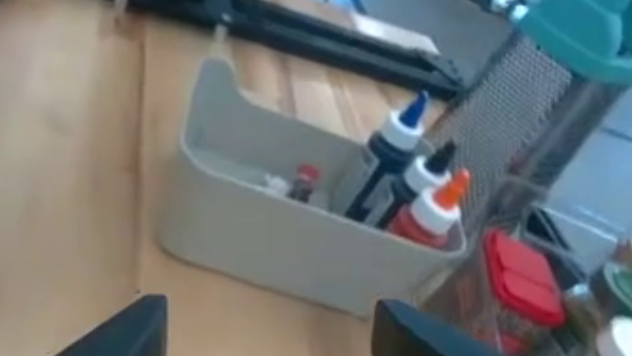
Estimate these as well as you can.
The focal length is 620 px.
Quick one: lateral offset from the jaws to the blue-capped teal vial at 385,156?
right: 105 mm
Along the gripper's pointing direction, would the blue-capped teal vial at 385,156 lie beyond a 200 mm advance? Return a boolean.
true
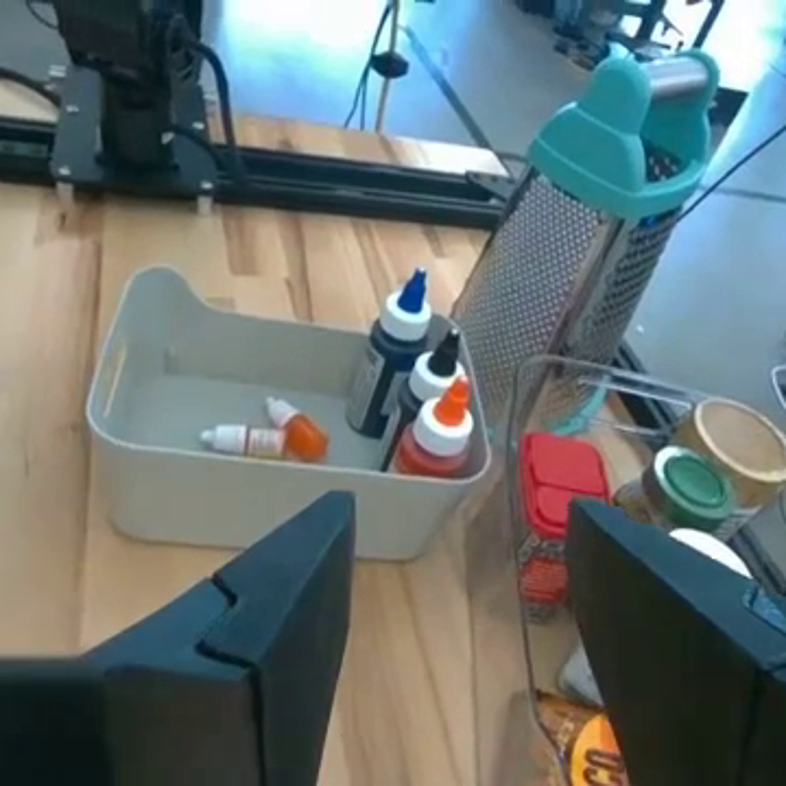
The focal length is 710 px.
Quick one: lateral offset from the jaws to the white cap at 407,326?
left: 13 mm
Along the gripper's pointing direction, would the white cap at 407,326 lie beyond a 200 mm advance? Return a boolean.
true
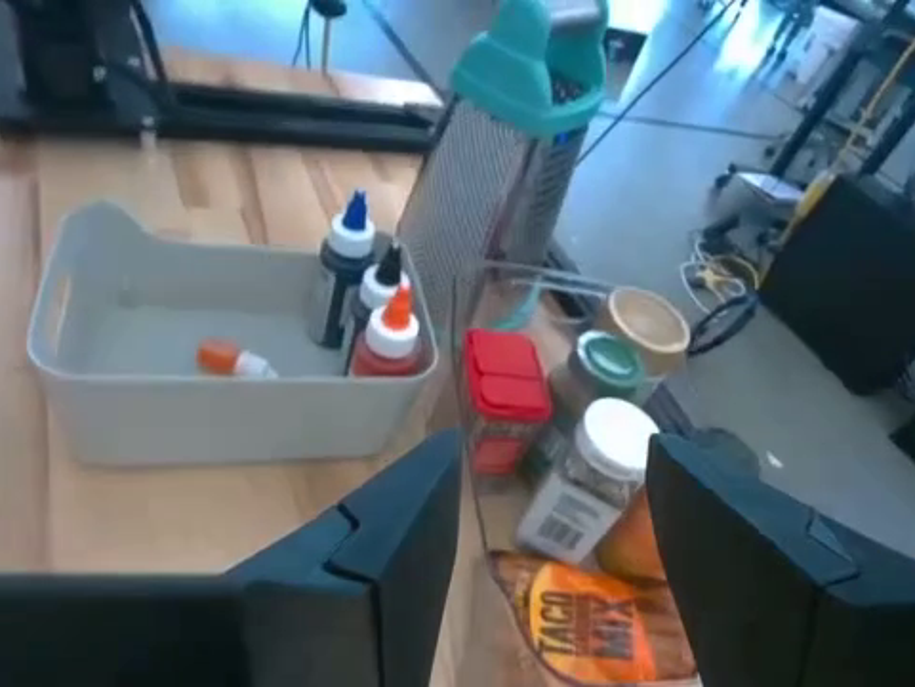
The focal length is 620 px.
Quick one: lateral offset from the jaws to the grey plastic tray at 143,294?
left: 249 mm
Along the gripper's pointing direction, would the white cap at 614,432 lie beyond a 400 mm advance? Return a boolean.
false
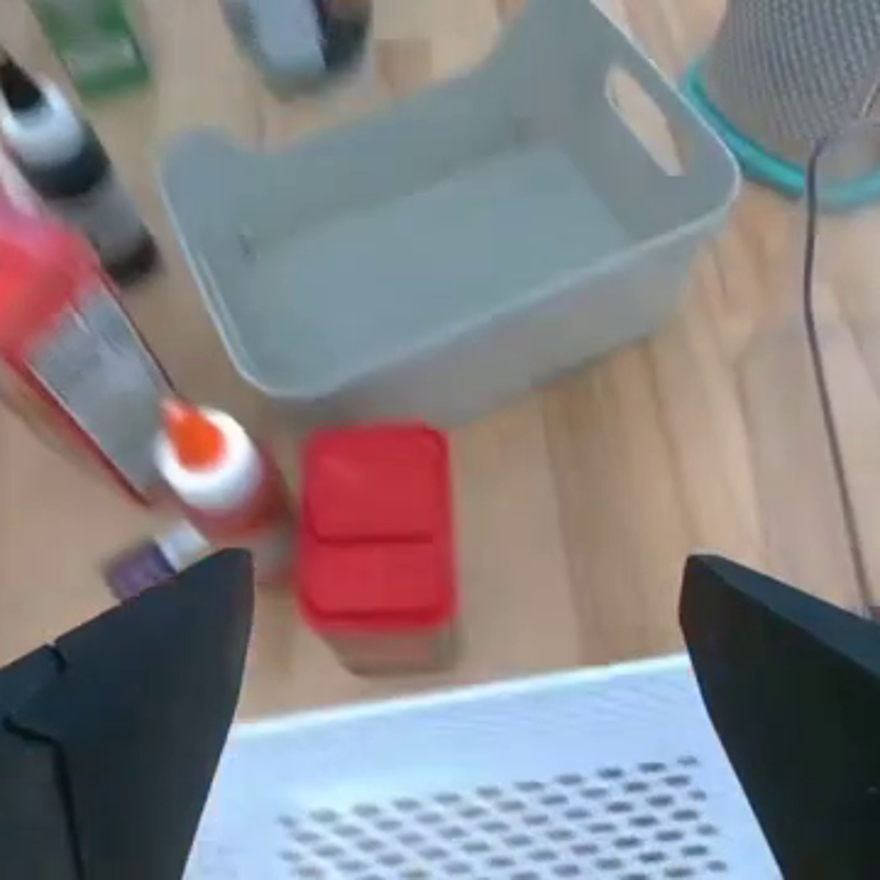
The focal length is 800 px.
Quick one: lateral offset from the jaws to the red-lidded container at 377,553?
left: 19 mm
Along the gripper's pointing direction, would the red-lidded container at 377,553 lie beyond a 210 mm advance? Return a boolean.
false
